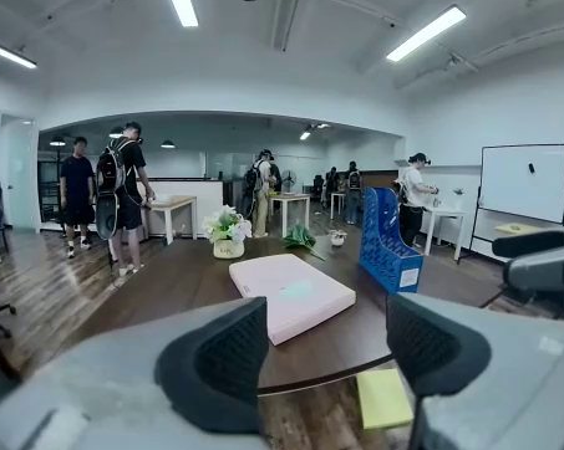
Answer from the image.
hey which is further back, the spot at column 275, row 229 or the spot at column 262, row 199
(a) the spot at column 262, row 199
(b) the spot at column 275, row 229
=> b
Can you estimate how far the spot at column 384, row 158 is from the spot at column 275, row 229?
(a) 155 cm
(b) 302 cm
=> b
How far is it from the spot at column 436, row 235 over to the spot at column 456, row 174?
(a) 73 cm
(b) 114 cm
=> b
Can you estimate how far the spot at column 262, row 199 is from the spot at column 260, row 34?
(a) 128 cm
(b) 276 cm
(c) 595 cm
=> b
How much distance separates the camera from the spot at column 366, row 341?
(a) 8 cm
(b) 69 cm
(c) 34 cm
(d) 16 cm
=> c
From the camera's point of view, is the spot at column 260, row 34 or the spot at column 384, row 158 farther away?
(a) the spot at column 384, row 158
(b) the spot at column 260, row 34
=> a
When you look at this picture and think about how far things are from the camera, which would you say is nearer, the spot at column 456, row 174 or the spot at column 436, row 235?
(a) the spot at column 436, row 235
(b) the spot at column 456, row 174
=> b
